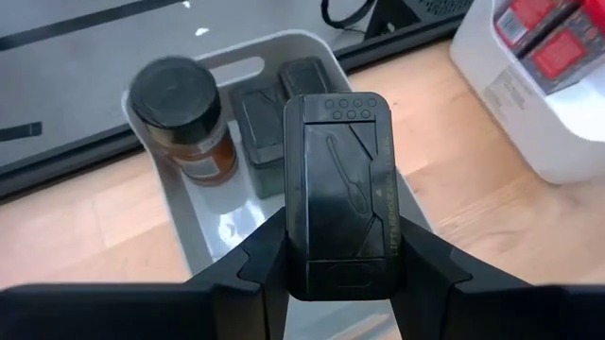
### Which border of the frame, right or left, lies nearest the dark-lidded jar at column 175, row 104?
left

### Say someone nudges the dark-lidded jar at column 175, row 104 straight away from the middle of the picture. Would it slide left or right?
left

